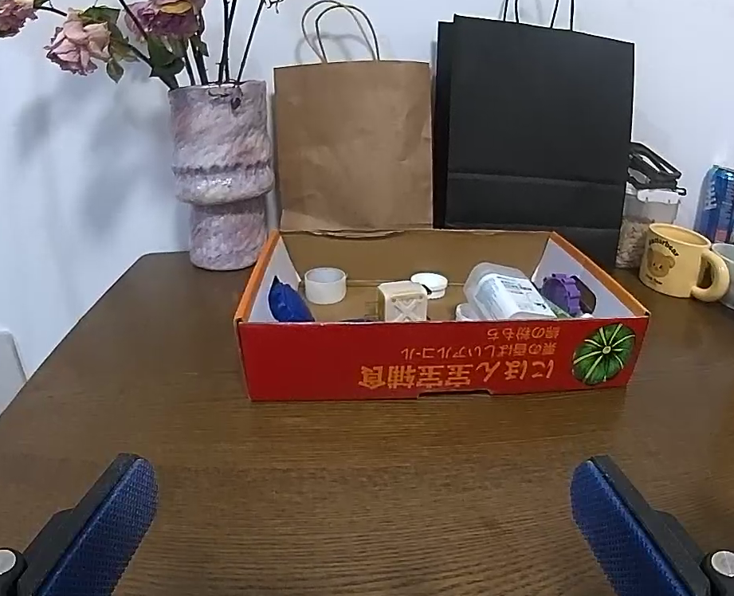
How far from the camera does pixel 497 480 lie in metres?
0.290

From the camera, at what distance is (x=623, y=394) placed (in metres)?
0.371

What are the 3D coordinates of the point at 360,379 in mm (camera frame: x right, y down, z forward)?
(-5, 60, 358)

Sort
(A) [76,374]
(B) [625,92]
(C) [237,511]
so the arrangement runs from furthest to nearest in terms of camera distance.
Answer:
1. (B) [625,92]
2. (A) [76,374]
3. (C) [237,511]

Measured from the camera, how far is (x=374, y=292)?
0.554 meters

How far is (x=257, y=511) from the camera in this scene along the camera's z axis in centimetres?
26.7

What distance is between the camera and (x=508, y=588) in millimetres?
216

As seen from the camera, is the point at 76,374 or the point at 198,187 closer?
the point at 76,374

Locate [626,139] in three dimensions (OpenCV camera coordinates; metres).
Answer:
(0.338, -0.209, 0.554)

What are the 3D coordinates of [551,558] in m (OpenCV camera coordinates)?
(0.103, 0.144, 0.232)

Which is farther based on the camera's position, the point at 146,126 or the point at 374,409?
the point at 146,126

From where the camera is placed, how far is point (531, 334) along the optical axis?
1.143 feet

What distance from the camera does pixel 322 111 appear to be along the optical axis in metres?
0.592

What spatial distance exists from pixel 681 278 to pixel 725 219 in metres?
0.256

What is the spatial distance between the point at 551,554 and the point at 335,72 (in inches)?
22.22

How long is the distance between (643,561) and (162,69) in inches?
23.65

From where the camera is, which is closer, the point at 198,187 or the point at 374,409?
the point at 374,409

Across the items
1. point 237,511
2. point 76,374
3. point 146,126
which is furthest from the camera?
point 146,126

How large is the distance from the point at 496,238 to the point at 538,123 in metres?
0.159

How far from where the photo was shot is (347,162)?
607mm

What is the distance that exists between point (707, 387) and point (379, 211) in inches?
17.14

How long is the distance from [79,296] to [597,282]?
2.518ft

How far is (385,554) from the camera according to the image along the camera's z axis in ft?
0.789
